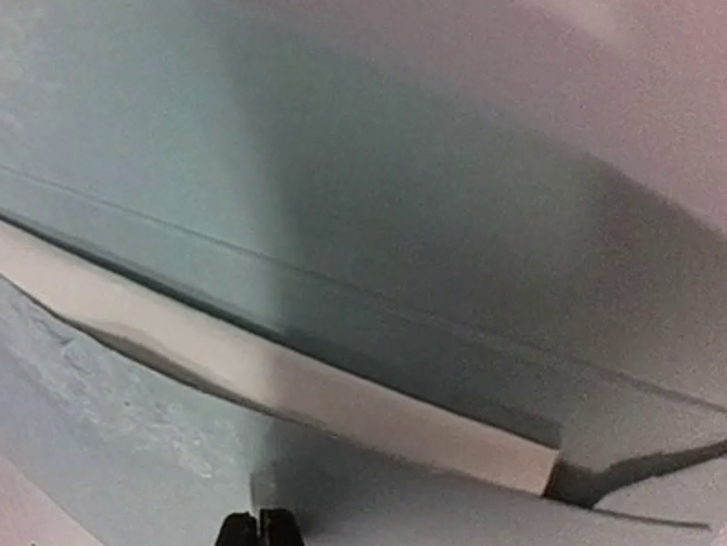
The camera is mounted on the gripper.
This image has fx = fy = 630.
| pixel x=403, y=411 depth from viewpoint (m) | 0.074 |
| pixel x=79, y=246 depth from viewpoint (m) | 0.099 |
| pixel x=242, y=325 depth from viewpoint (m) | 0.083 |
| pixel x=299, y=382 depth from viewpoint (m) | 0.081 |
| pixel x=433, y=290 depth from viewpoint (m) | 0.065 |
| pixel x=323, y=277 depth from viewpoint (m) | 0.072 |
